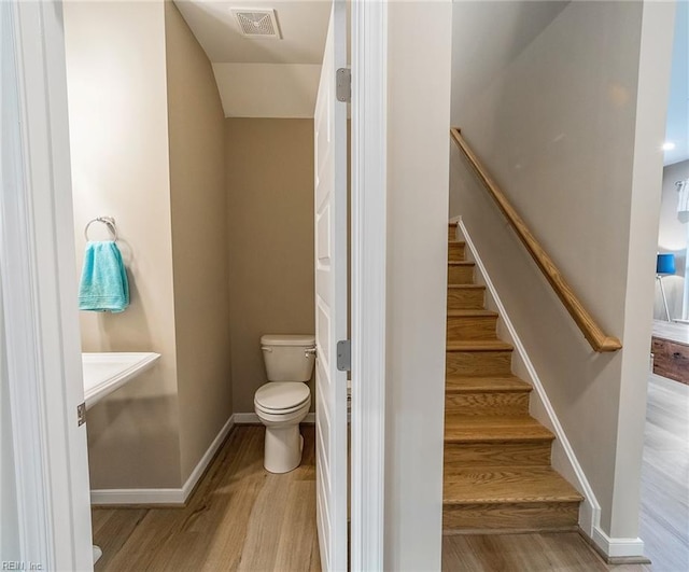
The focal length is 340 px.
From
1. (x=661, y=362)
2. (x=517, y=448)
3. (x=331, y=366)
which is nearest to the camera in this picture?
(x=331, y=366)

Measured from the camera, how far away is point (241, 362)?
269cm

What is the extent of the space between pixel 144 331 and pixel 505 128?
2.63m

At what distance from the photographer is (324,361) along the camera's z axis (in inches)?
49.9

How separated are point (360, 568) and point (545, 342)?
1.56 m

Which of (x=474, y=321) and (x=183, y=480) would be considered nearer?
(x=183, y=480)

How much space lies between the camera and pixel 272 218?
2621 millimetres

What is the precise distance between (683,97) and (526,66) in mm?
1725

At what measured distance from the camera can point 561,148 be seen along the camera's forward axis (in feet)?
6.02

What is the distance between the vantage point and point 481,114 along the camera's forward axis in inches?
107

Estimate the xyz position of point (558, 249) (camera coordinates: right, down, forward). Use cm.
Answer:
(118, -20, 186)

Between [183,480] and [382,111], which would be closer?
[382,111]

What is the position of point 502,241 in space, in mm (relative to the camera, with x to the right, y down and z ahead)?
(1122, -314, 2402)

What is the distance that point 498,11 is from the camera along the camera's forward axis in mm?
2340

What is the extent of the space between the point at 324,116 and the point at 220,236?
59.1 inches

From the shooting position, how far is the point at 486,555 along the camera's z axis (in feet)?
4.91

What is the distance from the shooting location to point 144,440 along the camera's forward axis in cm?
179

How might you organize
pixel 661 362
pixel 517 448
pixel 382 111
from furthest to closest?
pixel 661 362
pixel 517 448
pixel 382 111

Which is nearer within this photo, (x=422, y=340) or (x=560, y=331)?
(x=422, y=340)

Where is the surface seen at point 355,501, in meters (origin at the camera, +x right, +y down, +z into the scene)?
(0.03, 0.60, 0.94)

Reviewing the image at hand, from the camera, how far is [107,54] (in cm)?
165

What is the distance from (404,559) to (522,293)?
67.0 inches

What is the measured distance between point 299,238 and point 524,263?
5.21ft
